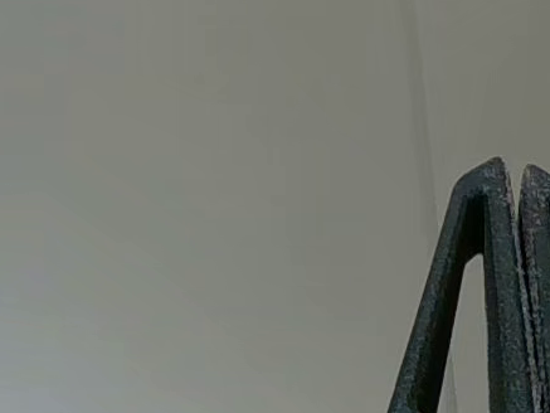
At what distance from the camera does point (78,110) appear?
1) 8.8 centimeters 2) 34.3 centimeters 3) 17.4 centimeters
2)
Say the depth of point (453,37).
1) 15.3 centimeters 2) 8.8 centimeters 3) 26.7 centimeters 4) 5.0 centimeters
3)
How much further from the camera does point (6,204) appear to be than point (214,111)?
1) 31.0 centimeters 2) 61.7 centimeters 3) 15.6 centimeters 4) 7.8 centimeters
4)
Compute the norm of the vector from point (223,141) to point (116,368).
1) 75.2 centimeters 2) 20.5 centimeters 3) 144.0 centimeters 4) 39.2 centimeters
2)
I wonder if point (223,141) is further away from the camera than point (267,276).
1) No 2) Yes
1)
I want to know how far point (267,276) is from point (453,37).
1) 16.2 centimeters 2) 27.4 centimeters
1)
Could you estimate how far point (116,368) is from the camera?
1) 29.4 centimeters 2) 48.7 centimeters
2)
